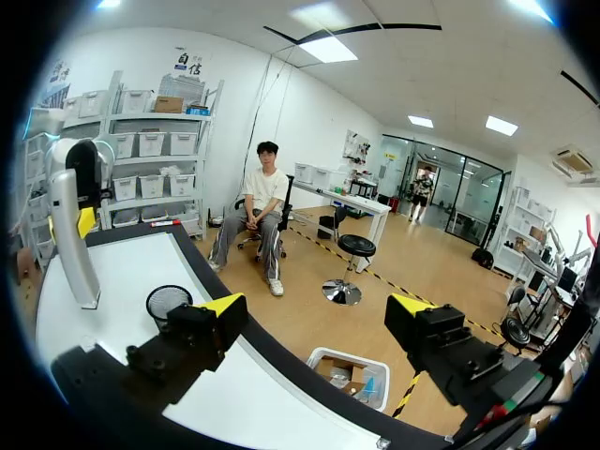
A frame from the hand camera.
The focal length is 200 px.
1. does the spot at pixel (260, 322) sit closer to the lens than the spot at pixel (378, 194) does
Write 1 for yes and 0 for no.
1
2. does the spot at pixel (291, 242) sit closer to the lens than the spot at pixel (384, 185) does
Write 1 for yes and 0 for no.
1
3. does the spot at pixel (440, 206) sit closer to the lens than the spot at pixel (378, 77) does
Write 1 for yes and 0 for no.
0
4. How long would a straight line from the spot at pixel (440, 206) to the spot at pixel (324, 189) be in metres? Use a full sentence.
distance from the spot at pixel (440, 206) to the spot at pixel (324, 189) is roughly 4.73 m
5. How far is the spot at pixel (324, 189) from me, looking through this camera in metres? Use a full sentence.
The distance between the lens and the spot at pixel (324, 189) is 2.27 m.
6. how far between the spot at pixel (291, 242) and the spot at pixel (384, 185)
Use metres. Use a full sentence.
The spot at pixel (291, 242) and the spot at pixel (384, 185) sit about 4.35 m from each other.
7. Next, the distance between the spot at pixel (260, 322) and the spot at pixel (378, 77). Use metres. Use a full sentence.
The spot at pixel (260, 322) and the spot at pixel (378, 77) are 3.78 m apart.
